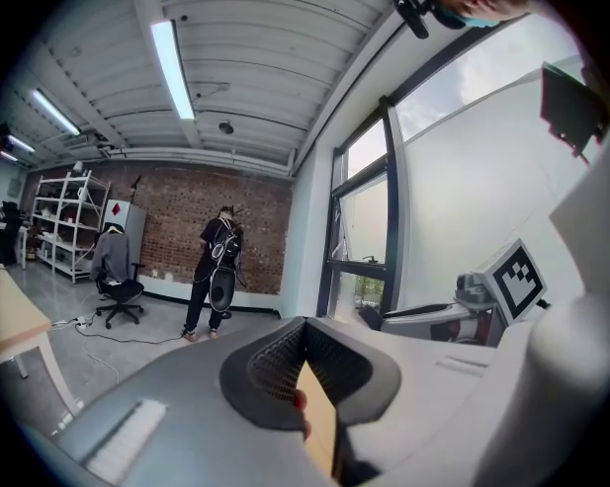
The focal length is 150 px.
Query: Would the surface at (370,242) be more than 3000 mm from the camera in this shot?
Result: Nope
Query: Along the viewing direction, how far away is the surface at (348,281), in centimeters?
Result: 157.5 cm
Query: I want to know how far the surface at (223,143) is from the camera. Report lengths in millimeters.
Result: 2274 mm
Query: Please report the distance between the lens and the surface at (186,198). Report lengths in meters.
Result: 2.218 m
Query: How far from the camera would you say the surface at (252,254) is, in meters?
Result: 2.571 m
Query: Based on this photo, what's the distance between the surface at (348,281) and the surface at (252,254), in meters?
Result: 1.738 m
